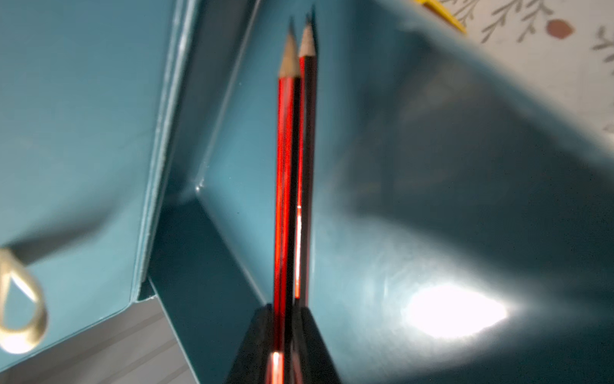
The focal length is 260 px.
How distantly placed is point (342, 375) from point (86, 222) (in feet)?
0.493

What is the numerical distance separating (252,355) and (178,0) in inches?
3.07

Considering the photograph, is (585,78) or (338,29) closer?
(338,29)

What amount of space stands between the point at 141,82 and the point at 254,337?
0.069m

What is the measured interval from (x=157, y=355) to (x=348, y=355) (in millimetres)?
496

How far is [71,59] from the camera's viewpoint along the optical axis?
0.133 feet

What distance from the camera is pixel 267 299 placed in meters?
0.183

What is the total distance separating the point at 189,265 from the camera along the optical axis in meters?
0.173

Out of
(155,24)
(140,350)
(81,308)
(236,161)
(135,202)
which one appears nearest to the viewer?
(155,24)

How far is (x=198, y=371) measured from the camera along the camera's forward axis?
14.5cm

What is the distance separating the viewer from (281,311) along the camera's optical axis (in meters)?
0.085

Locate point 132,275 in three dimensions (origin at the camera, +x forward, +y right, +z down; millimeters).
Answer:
(117, -83, 37)

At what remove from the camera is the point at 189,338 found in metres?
0.150

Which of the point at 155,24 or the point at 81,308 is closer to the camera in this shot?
the point at 155,24

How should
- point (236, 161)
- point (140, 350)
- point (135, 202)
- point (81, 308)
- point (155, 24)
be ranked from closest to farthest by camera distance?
point (155, 24) → point (135, 202) → point (81, 308) → point (236, 161) → point (140, 350)

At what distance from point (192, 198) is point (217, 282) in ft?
0.217

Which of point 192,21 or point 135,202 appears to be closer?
point 192,21

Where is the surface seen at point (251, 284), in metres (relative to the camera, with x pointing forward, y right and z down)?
(0.188, -0.041, 0.062)

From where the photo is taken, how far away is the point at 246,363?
0.219 ft

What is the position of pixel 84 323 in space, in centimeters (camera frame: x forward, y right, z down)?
(12.7, -11.5, 6.3)

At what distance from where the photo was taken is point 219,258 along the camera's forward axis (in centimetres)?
18.7

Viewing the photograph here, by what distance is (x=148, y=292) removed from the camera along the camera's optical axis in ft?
0.511

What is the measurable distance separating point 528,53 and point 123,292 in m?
0.226
